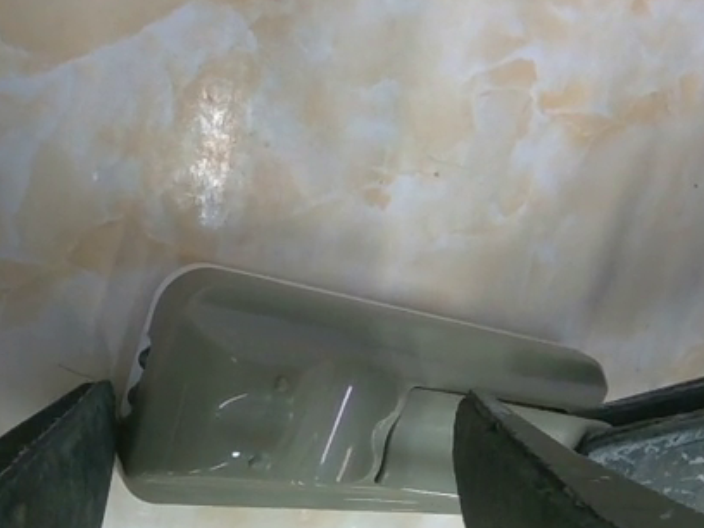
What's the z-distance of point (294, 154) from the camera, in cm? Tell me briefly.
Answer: Along the camera's viewing axis, point (294, 154) is 15.5 cm out.
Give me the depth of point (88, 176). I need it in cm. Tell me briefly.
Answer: In camera coordinates, point (88, 176) has a depth of 13.3 cm.
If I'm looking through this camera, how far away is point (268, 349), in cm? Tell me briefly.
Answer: The camera sees point (268, 349) at a depth of 14.2 cm.
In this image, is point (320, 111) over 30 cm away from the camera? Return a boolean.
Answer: False
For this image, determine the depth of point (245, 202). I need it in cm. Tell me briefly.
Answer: In camera coordinates, point (245, 202) has a depth of 15.2 cm.
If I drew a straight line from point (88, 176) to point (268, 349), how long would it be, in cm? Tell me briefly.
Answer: The estimated distance from point (268, 349) to point (88, 176) is 4.6 cm.
